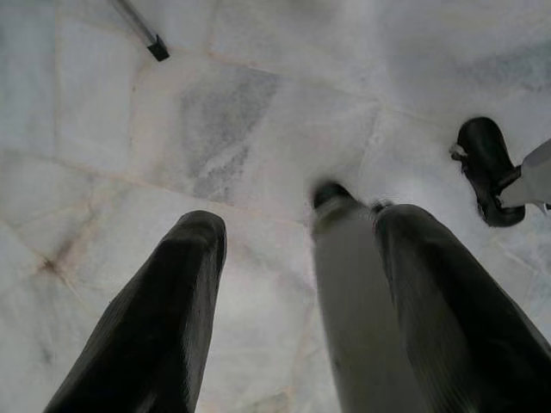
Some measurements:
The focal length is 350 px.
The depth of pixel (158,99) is 0.61 metres.
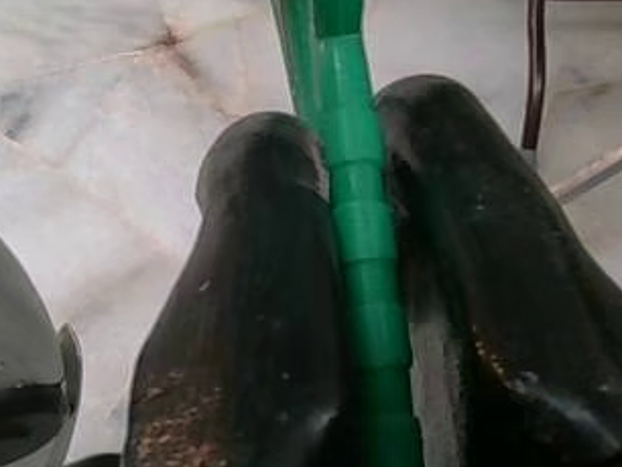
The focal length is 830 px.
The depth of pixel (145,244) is 0.94 metres.
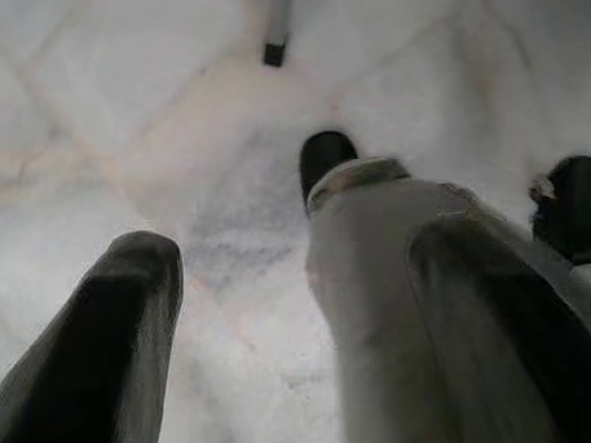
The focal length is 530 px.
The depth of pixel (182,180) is 0.60 metres.
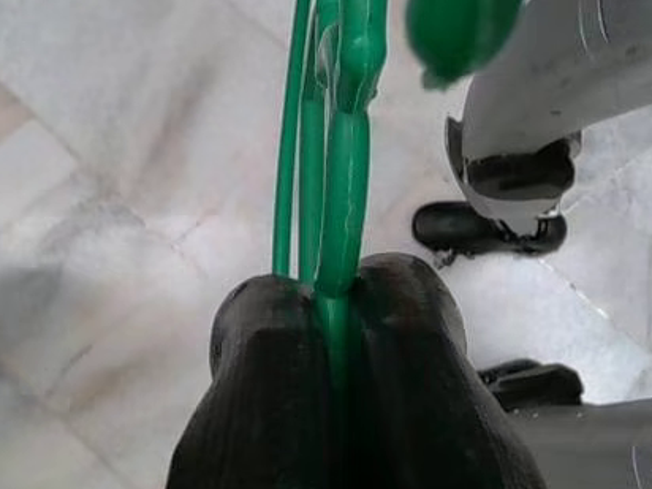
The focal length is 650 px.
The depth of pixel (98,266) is 0.87 metres.
